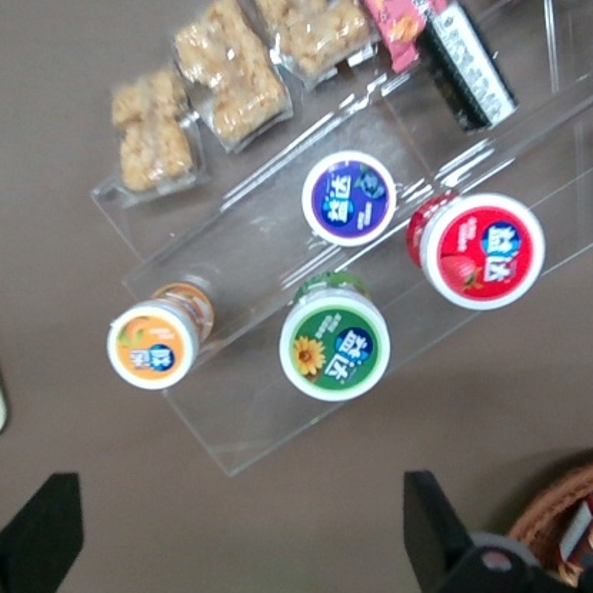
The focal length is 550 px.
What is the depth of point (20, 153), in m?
0.500
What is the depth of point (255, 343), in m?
0.514
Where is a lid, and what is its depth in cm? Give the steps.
Location: (350, 190)
Edge pixels: (302, 198), (395, 198)
Apparent size = 395 - 302 = 93 px
True size ≈ 5.3 cm
Depth = focal length × true size / apparent size = 550 × 5.3 / 93 = 31.3 cm
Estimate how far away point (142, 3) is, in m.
0.467
